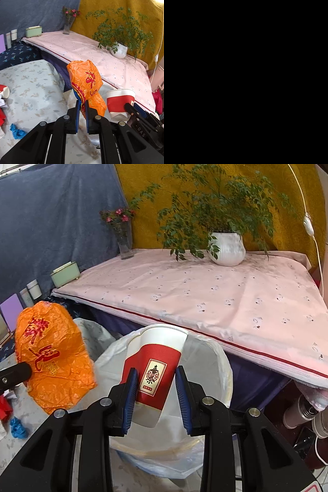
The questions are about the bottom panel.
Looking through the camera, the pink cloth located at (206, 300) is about 0.352 metres away.
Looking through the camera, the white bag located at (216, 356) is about 0.252 metres away.
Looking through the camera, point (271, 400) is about 0.404 metres away.
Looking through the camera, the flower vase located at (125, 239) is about 0.987 metres away.
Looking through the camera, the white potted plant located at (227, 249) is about 0.492 metres away.
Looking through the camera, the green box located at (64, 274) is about 0.788 metres away.
